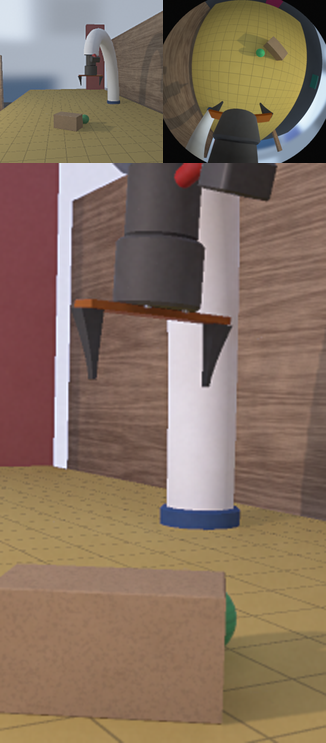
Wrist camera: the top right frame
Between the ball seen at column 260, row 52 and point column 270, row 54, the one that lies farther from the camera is point column 270, row 54.
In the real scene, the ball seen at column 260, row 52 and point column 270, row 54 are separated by 7.6 cm, point to point.
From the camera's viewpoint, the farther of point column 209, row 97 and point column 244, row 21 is point column 209, row 97.
